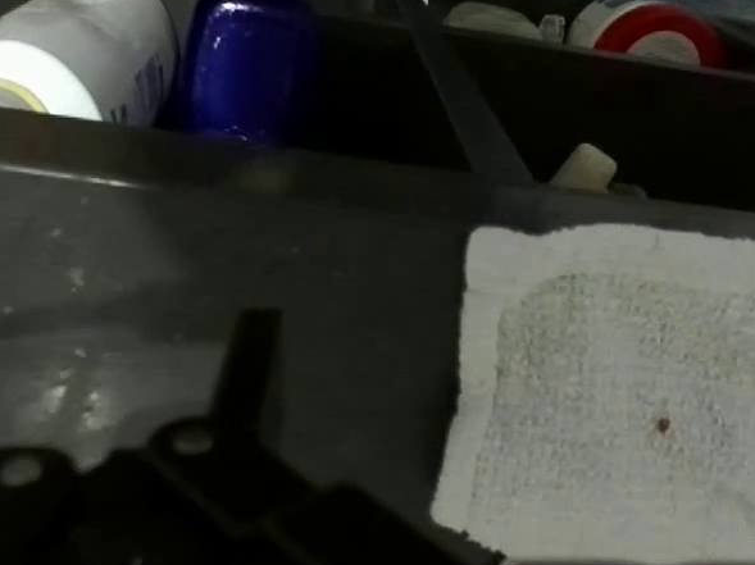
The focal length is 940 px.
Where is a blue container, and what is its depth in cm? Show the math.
Location: (257, 35)
Edges: (186, 46), (313, 81)
Span in pixels = √((313 − 186)² + (81 − 46)²) = 132 px
True span ≈ 7.0 cm
Depth = focal length × true span ÷ span in pixels = 940 × 7.0 ÷ 132 = 49.8 cm
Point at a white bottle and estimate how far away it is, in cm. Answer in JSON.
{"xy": [74, 57], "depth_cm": 34.9}
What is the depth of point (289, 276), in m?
0.235
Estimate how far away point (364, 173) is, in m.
0.255
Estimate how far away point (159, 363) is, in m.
0.243
